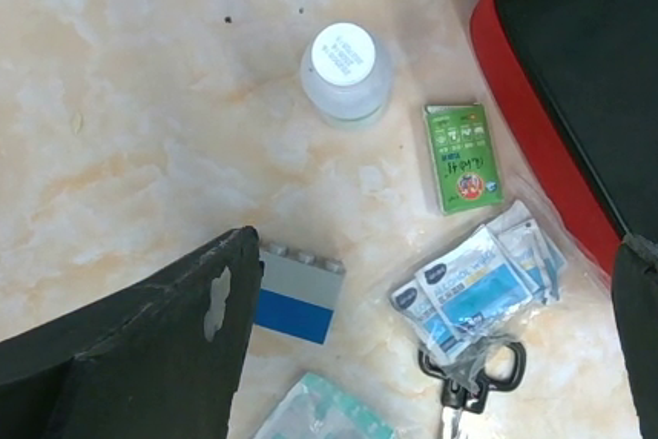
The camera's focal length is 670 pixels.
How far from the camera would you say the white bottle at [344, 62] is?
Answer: ~0.295 m.
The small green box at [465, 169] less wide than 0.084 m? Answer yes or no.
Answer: Yes.
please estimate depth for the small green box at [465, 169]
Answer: ~0.377 m.
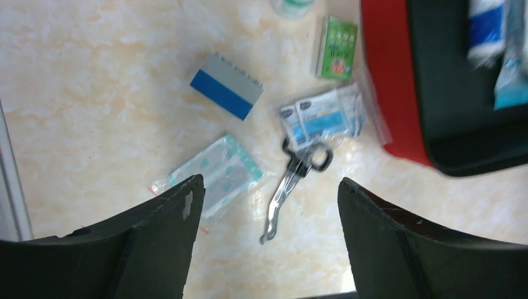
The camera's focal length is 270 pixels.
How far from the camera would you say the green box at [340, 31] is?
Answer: ~0.282 m.
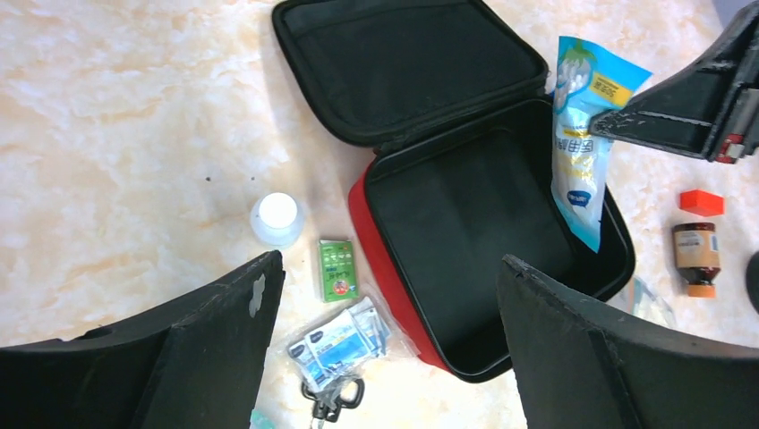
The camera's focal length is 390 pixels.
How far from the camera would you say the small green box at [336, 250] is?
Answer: ~0.393 m.
